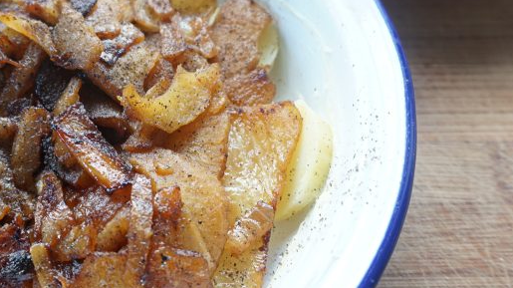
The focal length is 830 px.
Operator: What's the camera's distance to the food in bowl at pixel x=27, y=163? Give it in m.
Robot: 0.184
Operator: How far is the white potato slice at pixel x=306, y=164 from where the picture was taken? Give it in m.
Robot: 0.183
